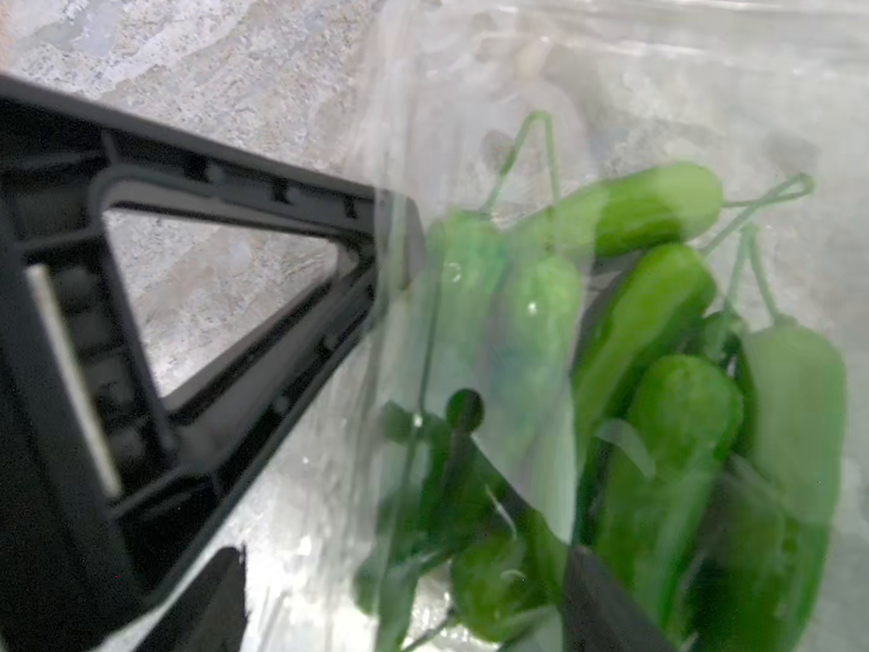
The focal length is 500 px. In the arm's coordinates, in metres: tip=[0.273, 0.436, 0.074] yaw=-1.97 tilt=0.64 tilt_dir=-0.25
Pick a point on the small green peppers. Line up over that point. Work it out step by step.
Small green peppers: at (655, 430)
Going straight down, the gripper lands at: (440, 502)
Error right in the image: about 0.053 m
Error up in the image: about 0.024 m
Image right, in the arm's axes = (cos(yaw), sin(yaw)) = (cos(-1.97), sin(-1.97)) = (-0.389, -0.921)
Image up, in the arm's axes = (-sin(yaw), cos(yaw)) = (0.921, -0.389)
Move = error right * image right + error up * image up = 0.053 * (-0.389, -0.921) + 0.024 * (0.921, -0.389) = (0.001, -0.058) m
Goal = tip + move = (0.273, 0.436) + (0.001, -0.058) = (0.274, 0.378) m
Length of the move = sqrt(0.001^2 + (-0.058)^2) = 0.058 m
Lined up already (within 0.02 m)? 0.058 >= 0.02, so no
